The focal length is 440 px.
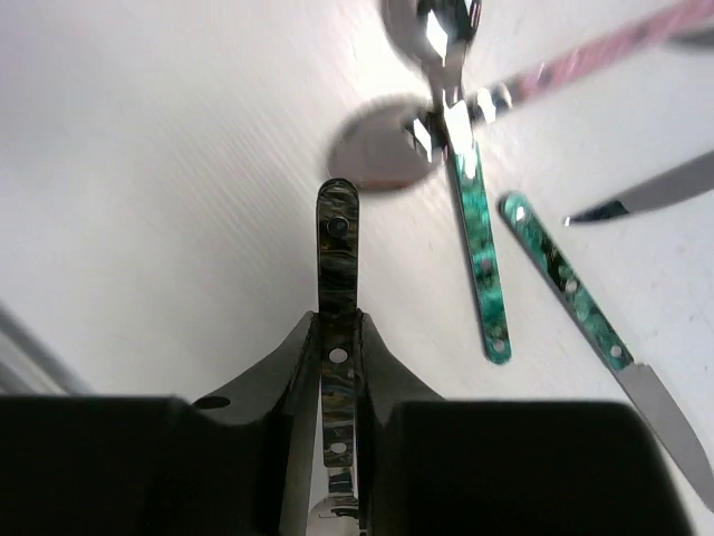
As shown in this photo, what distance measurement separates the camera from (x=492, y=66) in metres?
0.209

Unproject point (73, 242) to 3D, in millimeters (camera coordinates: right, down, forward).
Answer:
(-149, -17, 227)

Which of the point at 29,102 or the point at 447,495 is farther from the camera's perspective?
the point at 29,102

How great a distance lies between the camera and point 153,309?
9.25 inches

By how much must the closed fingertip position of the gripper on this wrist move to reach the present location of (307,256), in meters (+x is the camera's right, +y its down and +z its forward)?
(-0.020, -0.026, 0.079)

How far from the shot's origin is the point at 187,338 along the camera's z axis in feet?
0.783

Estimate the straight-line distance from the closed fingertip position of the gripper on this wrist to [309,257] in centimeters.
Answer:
8.5

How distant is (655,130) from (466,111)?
0.314 feet

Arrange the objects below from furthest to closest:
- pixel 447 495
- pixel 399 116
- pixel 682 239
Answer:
pixel 682 239 → pixel 399 116 → pixel 447 495

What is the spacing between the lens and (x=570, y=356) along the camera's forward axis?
242 millimetres

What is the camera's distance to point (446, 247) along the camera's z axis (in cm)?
22.8

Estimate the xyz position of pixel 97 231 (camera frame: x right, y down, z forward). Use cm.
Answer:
(-13.5, -2.2, 22.5)

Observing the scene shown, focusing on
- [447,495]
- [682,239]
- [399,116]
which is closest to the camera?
[447,495]

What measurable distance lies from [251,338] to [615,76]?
227 millimetres

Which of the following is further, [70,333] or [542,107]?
[70,333]

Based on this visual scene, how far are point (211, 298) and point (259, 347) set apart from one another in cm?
3.7

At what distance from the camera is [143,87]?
0.210 meters

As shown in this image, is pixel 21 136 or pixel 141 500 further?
pixel 21 136

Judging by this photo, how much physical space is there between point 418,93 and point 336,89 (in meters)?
0.040

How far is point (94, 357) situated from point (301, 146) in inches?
6.44

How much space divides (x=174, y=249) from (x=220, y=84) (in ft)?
0.282

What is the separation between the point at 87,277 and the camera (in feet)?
0.757

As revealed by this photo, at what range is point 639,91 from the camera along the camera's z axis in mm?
212

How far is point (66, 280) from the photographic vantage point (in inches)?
9.10

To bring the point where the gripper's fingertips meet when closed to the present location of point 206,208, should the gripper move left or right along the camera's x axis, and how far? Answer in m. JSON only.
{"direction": "left", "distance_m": 0.071}

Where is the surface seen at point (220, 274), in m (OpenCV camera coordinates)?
(-0.072, 0.000, 0.231)

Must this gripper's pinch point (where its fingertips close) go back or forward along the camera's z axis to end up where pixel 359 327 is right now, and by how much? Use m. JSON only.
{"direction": "back", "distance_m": 0.021}
